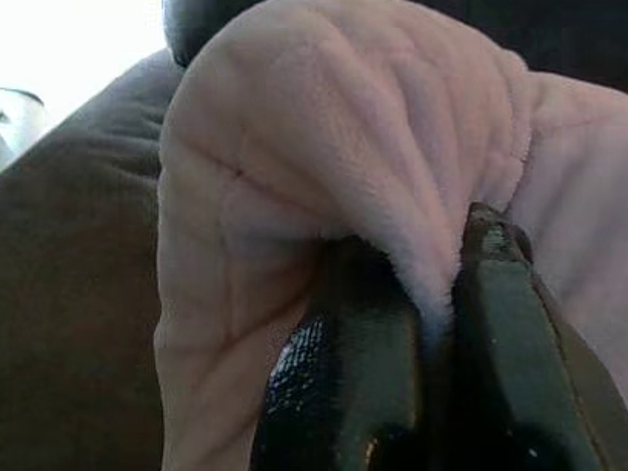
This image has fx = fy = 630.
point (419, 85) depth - 8.1 centimeters
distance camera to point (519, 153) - 10.4 centimeters
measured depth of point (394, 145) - 7.4 centimeters
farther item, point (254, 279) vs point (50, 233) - point (50, 233)
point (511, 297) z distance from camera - 6.6 centimeters
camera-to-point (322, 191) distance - 7.9 centimeters
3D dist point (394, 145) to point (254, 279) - 3.4 centimeters
